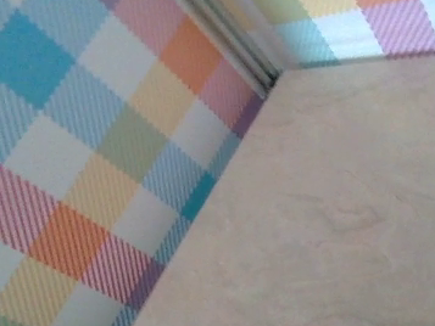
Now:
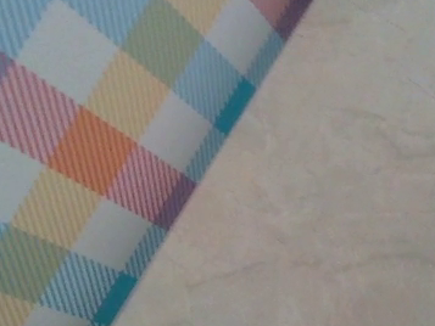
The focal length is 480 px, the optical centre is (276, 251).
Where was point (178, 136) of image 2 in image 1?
[148, 225]
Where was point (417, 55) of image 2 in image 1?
[346, 148]
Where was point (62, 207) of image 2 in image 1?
[40, 292]
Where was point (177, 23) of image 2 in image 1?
[145, 129]
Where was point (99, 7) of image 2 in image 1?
[77, 119]
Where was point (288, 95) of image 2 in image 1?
[243, 185]
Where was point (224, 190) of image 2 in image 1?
[189, 270]
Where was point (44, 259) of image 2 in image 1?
out of view
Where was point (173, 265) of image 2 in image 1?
out of view
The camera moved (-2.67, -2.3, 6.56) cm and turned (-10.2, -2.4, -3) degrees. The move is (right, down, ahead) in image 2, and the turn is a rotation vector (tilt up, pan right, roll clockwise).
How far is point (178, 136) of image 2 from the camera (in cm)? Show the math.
Match in image 1: (148, 225)
Lens distortion: small
With the camera's turn undone = (148, 225) rotated by (10.2, 2.4, 3) degrees = (170, 132)
Disparity in x = 170 - 178 = -8 px, too small to triangulate
Depth by eye ~ 69.5 cm
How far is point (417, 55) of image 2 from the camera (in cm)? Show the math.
Match in image 1: (346, 148)
Lens distortion: small
With the camera's turn undone = (346, 148) rotated by (10.2, 2.4, 3) degrees = (379, 58)
Disparity in x = 379 - 417 = -38 px
Pixels from centre = 379 - 276 = 103 px
Depth = (focal length * move right - pixels from centre * move ahead) / disparity = (480 * (-2.67) - 103 * 6.56) / (-38) = (-1281.6 - 675.68) / (-38) = -1957.28 / (-38) = 51.5 cm
